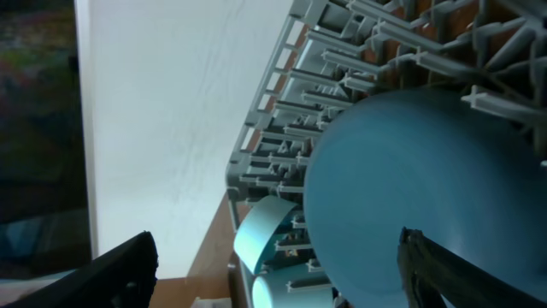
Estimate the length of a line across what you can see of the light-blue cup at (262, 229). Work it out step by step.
True span ≈ 9.9 cm
Opposite edges: (244, 263), (279, 199)
Span in the image = sqrt((279 - 244)^2 + (263 - 199)^2) = 73 px
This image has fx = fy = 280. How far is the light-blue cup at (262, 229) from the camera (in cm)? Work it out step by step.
Distance = focal length * true span / span in the image = 280 * 9.9 / 73 = 38.0 cm
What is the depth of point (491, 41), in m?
0.220
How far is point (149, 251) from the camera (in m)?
0.096
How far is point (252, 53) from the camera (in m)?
0.547
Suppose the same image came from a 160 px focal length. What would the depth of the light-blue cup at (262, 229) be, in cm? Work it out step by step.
Distance = focal length * true span / span in the image = 160 * 9.9 / 73 = 21.7 cm
